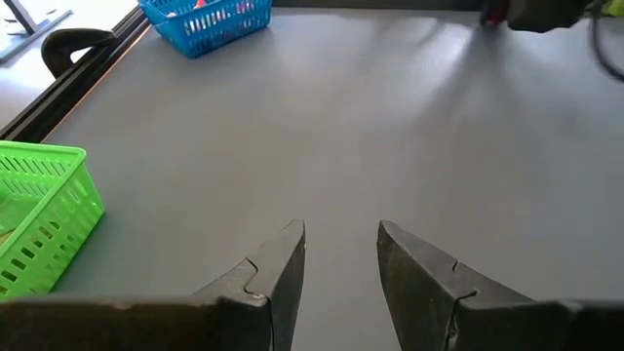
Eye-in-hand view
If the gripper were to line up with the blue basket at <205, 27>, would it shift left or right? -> left
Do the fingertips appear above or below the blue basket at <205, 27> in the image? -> below
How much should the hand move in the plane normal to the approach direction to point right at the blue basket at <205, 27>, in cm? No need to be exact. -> left by 14 cm and up by 10 cm
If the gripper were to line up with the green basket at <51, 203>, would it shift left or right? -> left
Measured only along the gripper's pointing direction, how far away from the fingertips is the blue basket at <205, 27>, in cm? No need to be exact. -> roughly 32 cm
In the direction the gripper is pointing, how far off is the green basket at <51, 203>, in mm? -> roughly 77 mm
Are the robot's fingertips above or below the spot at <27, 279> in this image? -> above
